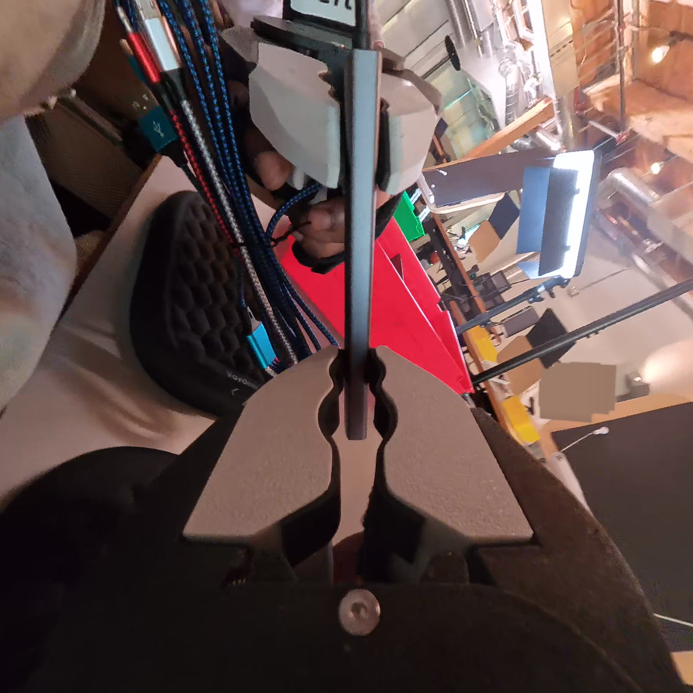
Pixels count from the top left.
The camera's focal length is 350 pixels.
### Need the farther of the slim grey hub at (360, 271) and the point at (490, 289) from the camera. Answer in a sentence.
Ranking the slim grey hub at (360, 271) and the point at (490, 289) by depth, the farther comes out as the point at (490, 289).

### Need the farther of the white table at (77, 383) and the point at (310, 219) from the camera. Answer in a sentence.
Ranking the white table at (77, 383) and the point at (310, 219) by depth, the farther comes out as the point at (310, 219).

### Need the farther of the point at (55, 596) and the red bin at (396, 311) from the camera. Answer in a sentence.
Ranking the point at (55, 596) and the red bin at (396, 311) by depth, the farther comes out as the red bin at (396, 311).

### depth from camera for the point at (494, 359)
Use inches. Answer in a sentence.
The z-distance from the camera to the point at (494, 359) is 94 in.

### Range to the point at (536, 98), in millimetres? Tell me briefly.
The point at (536, 98) is at a depth of 5135 mm.

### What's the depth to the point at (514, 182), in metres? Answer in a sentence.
The point at (514, 182) has a depth from the camera of 1.13 m.

